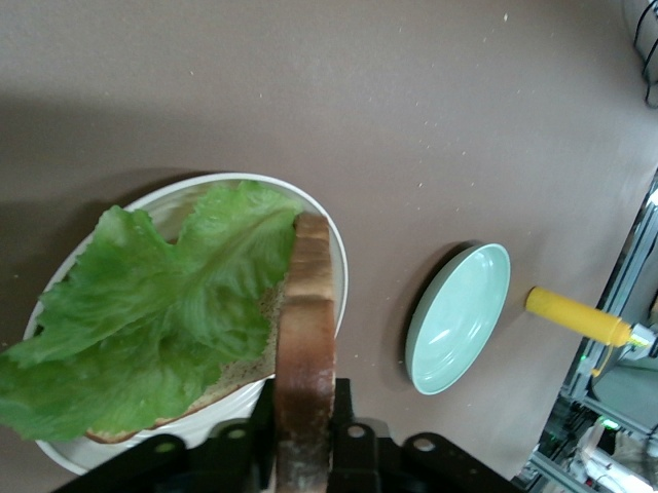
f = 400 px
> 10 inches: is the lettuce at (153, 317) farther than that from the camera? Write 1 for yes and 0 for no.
0
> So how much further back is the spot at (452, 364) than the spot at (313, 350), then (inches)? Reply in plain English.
16.8 inches more distance.
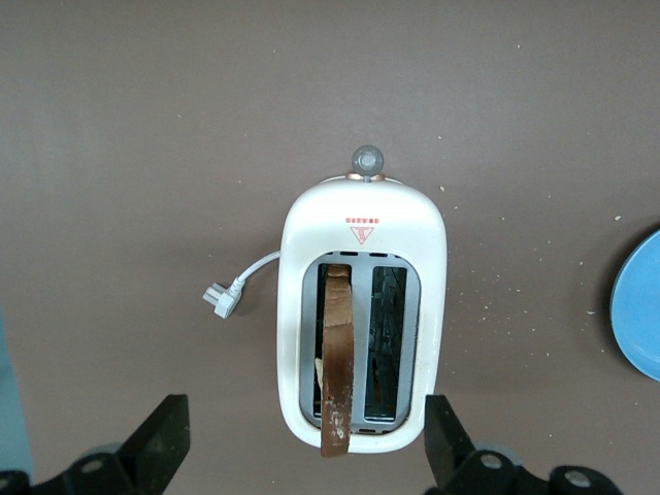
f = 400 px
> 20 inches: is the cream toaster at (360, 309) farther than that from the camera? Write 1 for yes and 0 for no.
0
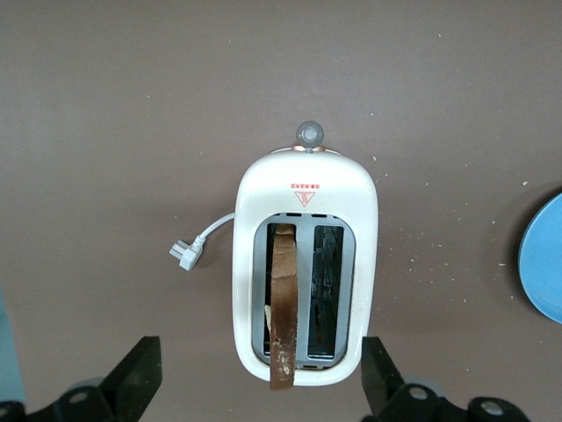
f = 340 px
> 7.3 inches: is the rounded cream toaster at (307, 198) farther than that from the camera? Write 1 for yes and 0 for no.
1
